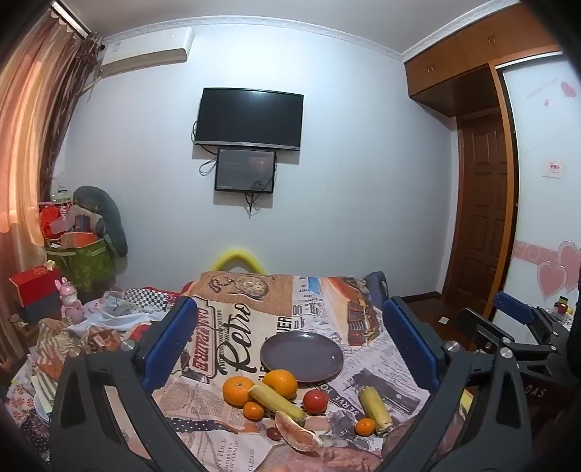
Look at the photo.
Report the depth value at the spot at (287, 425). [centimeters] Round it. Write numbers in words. twenty-five centimetres
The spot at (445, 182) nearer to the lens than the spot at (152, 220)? no
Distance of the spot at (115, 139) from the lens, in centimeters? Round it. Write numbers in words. one hundred twenty-one centimetres
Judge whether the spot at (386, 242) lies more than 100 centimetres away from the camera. yes
